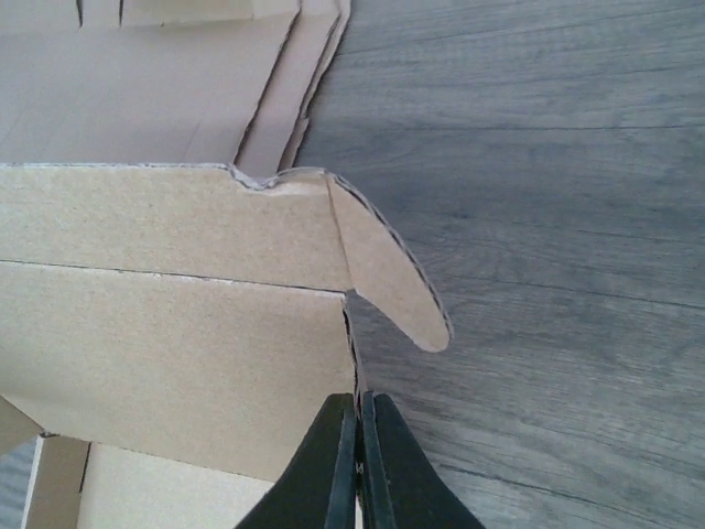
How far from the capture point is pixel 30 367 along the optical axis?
0.517ft

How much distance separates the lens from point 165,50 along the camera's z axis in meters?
0.460

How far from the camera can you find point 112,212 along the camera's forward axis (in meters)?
0.085

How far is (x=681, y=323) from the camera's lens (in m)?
0.231

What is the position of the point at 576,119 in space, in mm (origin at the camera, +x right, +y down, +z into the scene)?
(159, -101, 298)

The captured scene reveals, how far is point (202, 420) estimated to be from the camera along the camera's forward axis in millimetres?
152

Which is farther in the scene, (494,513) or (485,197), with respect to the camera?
(485,197)

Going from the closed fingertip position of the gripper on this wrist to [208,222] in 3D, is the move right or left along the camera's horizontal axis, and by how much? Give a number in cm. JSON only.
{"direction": "left", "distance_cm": 2.8}

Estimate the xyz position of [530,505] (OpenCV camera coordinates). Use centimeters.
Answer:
(9.2, 12.3, 21.7)

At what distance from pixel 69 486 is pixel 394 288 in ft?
0.797

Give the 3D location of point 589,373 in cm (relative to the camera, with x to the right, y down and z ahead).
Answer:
(13.1, 6.0, 23.4)

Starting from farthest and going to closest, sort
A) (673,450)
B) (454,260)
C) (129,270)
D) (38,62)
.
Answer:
(38,62), (454,260), (673,450), (129,270)

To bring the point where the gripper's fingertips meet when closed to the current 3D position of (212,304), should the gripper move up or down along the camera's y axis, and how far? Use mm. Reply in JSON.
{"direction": "up", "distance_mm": 25}

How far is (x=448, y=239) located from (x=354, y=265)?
0.221 metres

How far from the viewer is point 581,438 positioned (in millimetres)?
223

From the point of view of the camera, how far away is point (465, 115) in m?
0.326

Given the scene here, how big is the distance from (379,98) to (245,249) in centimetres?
30.9

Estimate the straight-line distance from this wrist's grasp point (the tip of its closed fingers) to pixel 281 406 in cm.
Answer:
4.1

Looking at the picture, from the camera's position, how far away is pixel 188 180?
0.073 metres

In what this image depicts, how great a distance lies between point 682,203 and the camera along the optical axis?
0.256 metres

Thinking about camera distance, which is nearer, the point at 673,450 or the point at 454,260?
the point at 673,450

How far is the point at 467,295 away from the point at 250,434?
166mm

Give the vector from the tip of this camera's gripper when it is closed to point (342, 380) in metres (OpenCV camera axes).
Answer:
(-0.004, -0.005, 0.013)

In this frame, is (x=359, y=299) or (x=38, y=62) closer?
(x=359, y=299)

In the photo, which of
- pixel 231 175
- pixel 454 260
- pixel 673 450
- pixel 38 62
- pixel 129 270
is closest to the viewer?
pixel 231 175

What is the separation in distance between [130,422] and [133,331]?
7.7 centimetres

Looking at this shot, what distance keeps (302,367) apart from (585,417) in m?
0.188
